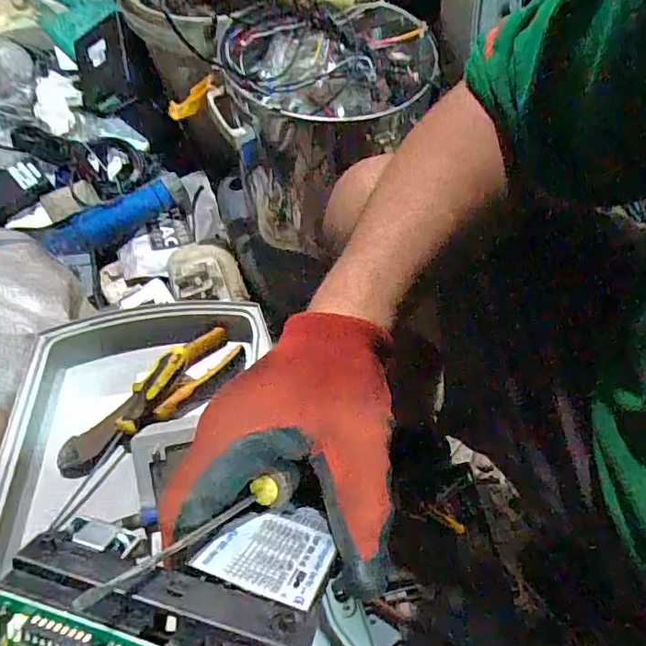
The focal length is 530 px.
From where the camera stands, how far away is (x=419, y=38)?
0.74 meters

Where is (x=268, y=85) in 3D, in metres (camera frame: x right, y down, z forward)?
(-0.070, -0.310, 0.703)

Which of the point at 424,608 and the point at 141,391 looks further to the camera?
the point at 424,608

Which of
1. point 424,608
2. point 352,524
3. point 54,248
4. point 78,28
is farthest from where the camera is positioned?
point 78,28

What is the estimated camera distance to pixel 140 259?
3.153ft

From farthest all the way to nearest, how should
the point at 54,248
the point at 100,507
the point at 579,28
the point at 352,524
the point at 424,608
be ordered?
the point at 54,248
the point at 424,608
the point at 100,507
the point at 579,28
the point at 352,524

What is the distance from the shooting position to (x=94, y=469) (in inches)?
17.53

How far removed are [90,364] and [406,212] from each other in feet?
1.11

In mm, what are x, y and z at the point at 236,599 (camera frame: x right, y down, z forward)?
(-29, 94, 176)

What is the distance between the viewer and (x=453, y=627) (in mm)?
688

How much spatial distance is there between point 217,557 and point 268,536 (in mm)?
28

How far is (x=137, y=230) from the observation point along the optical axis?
3.184 ft

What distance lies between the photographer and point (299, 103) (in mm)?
726

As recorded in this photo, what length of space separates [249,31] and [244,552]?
71.2cm

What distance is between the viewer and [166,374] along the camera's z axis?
0.46m

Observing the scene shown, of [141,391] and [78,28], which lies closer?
[141,391]

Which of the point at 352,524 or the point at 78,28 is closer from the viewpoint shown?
the point at 352,524

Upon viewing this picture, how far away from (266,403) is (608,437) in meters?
0.24

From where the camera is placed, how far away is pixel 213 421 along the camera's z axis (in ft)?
0.74

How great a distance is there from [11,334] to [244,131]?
0.36m

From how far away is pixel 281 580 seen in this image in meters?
0.19

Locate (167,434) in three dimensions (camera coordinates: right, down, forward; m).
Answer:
(-0.122, 0.089, 0.421)

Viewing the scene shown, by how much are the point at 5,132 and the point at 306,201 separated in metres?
0.54
